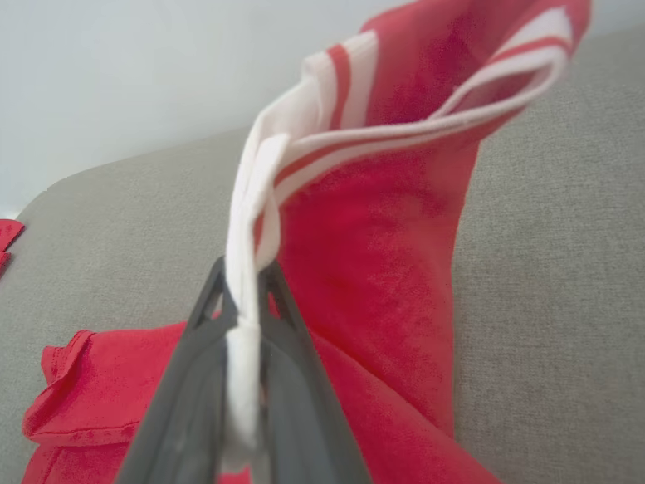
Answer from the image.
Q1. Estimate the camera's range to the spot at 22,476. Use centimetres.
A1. It's 26cm away.

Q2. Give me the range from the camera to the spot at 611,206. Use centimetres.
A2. It's roughly 22cm from the lens.

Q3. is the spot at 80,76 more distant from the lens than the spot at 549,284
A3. yes

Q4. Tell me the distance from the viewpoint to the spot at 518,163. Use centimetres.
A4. 25cm.

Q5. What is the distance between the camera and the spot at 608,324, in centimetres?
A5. The camera is 19cm from the spot at 608,324.

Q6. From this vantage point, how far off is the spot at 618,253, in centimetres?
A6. 20cm or so.

